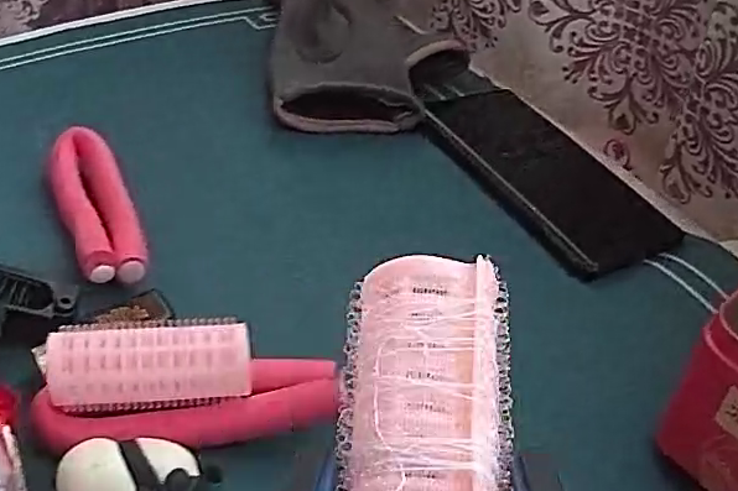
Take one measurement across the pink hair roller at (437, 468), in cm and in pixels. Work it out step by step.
Physical size ≈ 2.5 cm
Edges: (342, 472), (505, 466)
Size in the image = √((505 − 342)² + (472 − 466)²) = 163 px
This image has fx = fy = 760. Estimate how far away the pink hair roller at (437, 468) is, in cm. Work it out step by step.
Distance = focal length × physical size ÷ size in the image = 760 × 2.5 ÷ 163 = 11.7 cm
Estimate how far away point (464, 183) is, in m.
0.419
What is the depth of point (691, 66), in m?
0.438
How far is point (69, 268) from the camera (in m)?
0.326
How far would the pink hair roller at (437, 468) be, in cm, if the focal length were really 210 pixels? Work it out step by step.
Distance = focal length × physical size ÷ size in the image = 210 × 2.5 ÷ 163 = 3.2 cm
